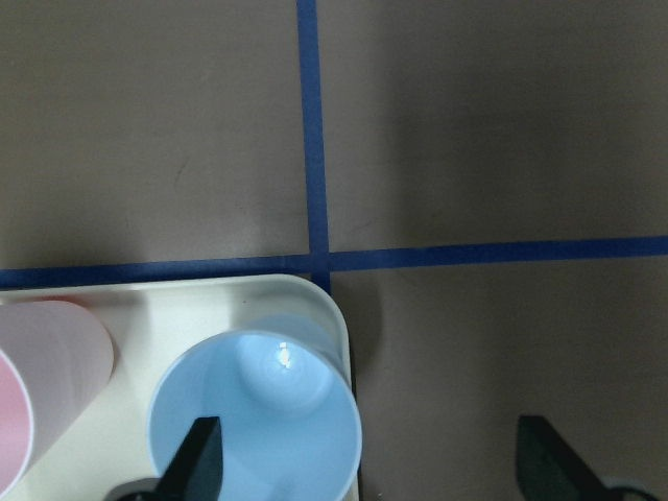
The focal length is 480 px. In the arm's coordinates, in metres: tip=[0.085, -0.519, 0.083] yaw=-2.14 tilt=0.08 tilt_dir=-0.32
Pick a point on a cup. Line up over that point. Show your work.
Cup: pixel (56, 352)
Spot straight below the gripper: (365, 355)
Offset right in the image ≈ -0.129 m
Offset up in the image ≈ 0.018 m
Image right, in the arm's axes = (cos(yaw), sin(yaw)) = (cos(-2.14), sin(-2.14)) = (-0.539, -0.842)
Image up, in the arm's axes = (-sin(yaw), cos(yaw)) = (0.842, -0.539)
Move = offset right * image right + offset up * image up = -0.129 * (-0.539, -0.842) + 0.018 * (0.842, -0.539) = (0.085, 0.099) m
Target = tip + move = (0.085, -0.519) + (0.085, 0.099) = (0.170, -0.420) m
Length of the move = sqrt(0.085^2 + 0.099^2) = 0.130 m
Lined up before the move (within 0.02 m)? 0.130 >= 0.02, so no
